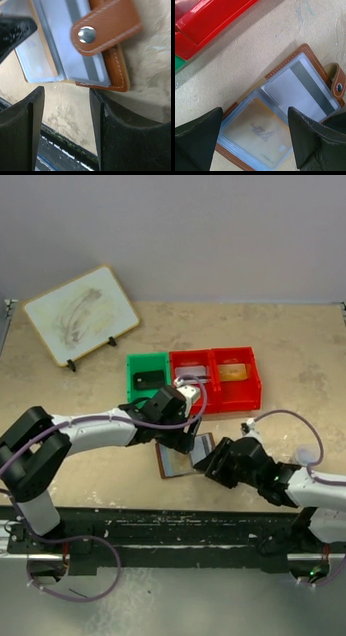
[request] Does the TCP fall short of the holder at (x=57, y=40) after 6 cm along its heading? Return a boolean.
[reply] False
[request] Does the direction the gripper faces take it within 1 cm of the holder at (x=57, y=40)? Return a boolean.
[reply] False
